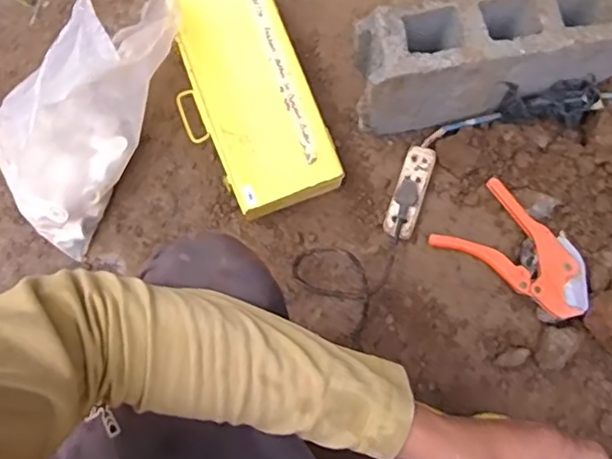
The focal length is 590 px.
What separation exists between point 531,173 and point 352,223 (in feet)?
0.913

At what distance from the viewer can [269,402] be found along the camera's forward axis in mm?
384

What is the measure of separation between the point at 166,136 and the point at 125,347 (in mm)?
638

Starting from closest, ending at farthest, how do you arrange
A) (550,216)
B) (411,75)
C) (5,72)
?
(411,75), (550,216), (5,72)

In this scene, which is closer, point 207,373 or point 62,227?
point 207,373

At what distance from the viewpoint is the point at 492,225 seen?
0.869 metres

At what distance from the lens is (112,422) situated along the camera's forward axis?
46.1cm

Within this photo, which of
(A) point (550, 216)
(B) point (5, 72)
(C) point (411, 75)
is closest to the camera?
(C) point (411, 75)

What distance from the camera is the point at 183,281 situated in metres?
0.441

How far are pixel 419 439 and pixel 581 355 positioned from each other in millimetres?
575

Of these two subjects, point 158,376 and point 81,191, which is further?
point 81,191

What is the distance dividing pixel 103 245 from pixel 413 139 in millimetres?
517

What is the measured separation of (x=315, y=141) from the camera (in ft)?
2.814

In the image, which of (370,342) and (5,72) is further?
(5,72)

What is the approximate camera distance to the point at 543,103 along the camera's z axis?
852mm

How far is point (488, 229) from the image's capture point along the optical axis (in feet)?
2.850

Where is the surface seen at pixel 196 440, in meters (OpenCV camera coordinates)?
(-0.085, 0.164, 0.466)

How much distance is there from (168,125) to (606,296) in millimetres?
696

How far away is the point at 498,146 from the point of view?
34.71 inches

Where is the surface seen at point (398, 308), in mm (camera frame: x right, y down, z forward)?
(136, 115, 869)

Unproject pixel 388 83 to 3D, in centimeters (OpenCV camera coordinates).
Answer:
(11.0, -19.4, 77.6)

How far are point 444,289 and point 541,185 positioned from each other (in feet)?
0.701

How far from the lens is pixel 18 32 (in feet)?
3.359
